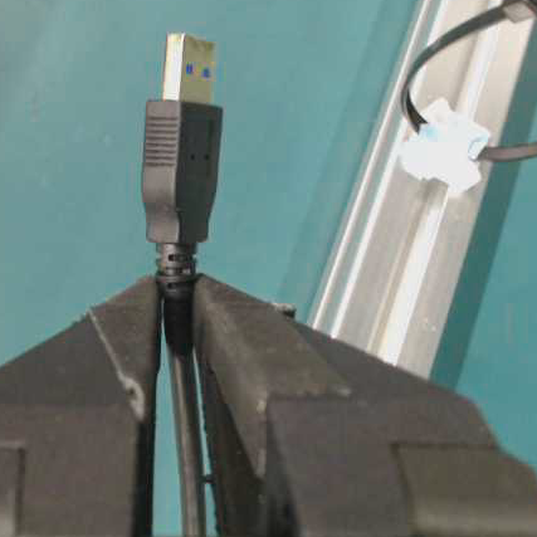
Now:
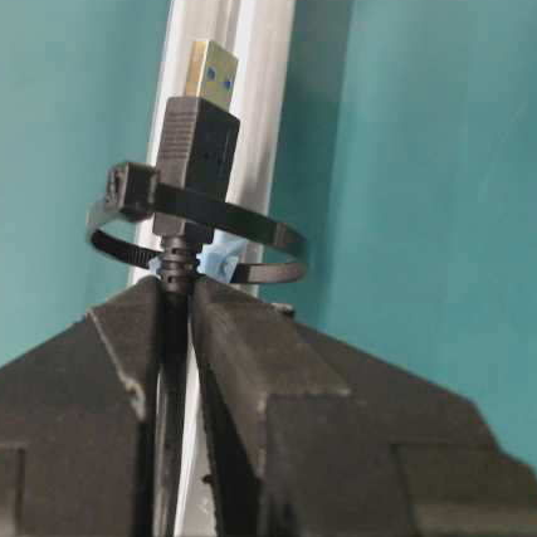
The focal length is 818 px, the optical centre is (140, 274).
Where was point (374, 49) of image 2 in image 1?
out of view
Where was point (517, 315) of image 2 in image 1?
out of view
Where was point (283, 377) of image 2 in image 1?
on the gripper
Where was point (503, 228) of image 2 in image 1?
out of view
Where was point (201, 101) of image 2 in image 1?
moved
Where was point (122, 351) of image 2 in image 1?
on the gripper
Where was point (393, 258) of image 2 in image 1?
out of view
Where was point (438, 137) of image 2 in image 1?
out of view
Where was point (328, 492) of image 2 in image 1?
on the gripper
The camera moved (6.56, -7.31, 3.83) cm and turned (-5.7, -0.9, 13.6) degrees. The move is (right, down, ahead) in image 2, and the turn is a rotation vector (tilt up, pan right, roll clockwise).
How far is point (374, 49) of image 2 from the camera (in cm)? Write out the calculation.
In image 1: out of view, so can't triangulate
Depth ≈ 22.4 cm
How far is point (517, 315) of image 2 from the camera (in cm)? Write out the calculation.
In image 1: out of view, so can't triangulate
Depth ≈ 21.5 cm
